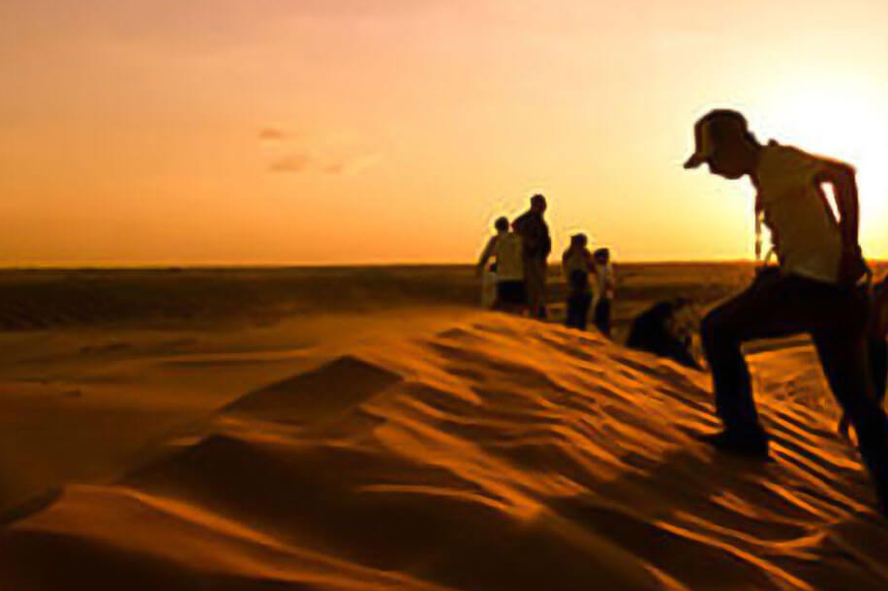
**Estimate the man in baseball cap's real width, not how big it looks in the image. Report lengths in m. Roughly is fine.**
0.5

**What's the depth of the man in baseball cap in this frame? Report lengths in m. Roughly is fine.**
3.7

